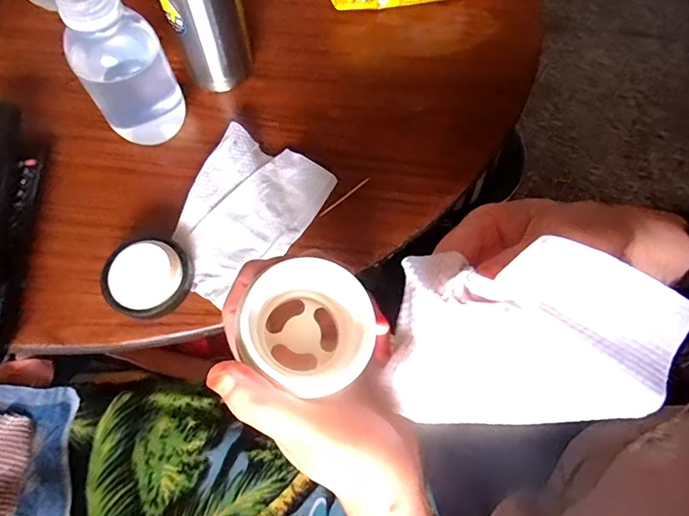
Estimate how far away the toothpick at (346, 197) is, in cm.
38.8
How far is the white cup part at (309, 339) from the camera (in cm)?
21.6
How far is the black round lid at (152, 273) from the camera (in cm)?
34.2
